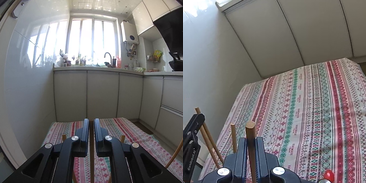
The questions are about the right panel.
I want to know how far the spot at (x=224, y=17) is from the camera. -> About 97.7 cm.
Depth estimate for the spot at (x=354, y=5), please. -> About 76.8 cm.
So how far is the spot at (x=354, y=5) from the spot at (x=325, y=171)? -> About 98.3 cm.
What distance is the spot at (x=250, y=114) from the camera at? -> About 59.9 cm.
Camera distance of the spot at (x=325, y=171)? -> About 30.0 cm.
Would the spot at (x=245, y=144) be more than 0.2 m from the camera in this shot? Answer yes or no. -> No.
